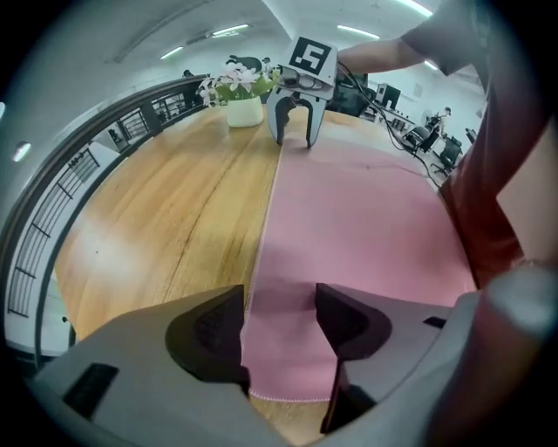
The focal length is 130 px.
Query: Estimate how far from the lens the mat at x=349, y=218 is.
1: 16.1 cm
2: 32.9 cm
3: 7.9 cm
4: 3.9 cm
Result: 1
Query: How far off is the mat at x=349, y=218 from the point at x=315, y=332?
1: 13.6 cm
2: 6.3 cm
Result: 1
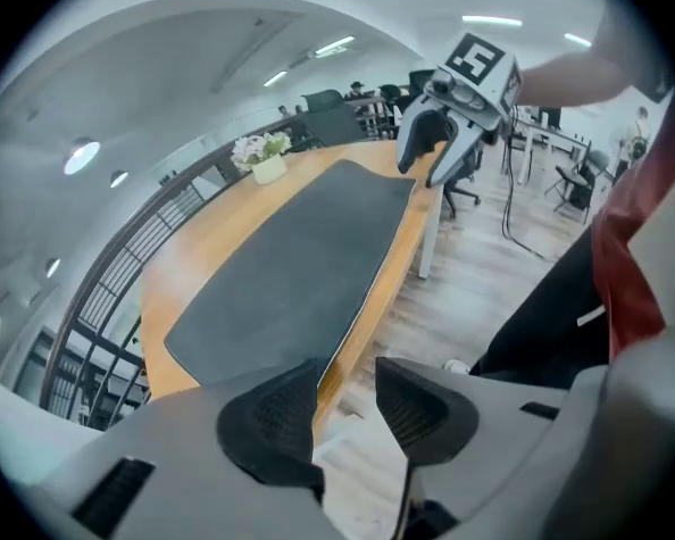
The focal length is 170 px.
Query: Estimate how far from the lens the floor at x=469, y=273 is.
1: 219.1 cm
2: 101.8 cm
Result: 2
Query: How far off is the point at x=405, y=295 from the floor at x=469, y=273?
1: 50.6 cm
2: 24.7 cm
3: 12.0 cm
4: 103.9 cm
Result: 1
